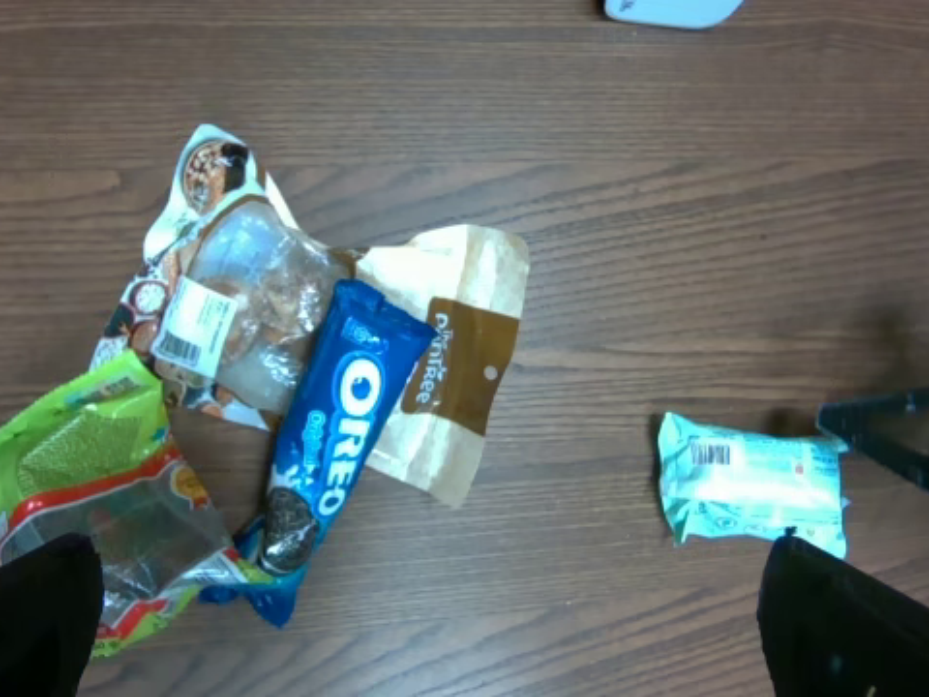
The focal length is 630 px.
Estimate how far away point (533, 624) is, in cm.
39.4
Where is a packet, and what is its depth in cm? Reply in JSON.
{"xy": [749, 483], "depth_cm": 38.5}
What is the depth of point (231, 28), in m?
0.383
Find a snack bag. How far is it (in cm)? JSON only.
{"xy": [78, 471], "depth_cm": 30.9}
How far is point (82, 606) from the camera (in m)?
0.085
